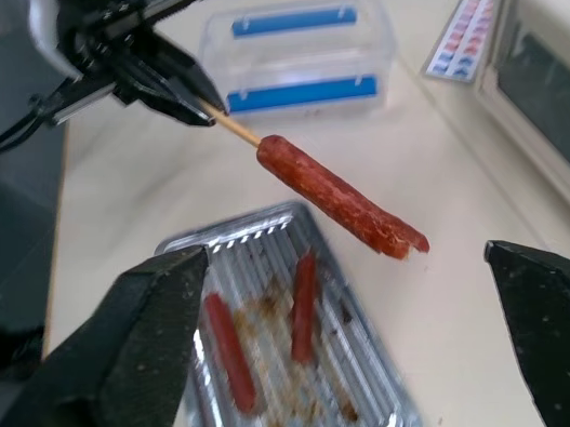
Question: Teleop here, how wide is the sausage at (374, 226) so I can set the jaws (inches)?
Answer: 0.7

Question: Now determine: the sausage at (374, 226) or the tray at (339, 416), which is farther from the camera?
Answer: tray

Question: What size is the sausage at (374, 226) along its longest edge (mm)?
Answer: 87

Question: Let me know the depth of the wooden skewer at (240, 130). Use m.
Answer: 0.243

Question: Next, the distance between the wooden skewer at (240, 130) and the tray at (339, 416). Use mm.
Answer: 190

